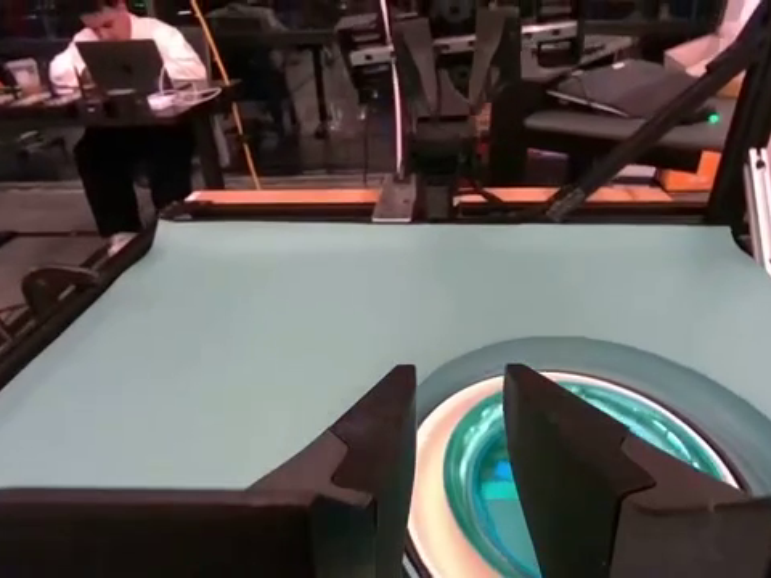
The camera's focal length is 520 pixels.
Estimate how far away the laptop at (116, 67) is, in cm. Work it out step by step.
Real size ≈ 30.1 cm
Endpoints: (87, 67), (163, 67)
Apparent size = 163 - 87 = 76 px
Depth = focal length * real size / apparent size = 520 * 30.1 / 76 = 205.9 cm
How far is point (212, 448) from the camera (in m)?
0.387
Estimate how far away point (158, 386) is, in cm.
44.6
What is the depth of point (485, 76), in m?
0.383
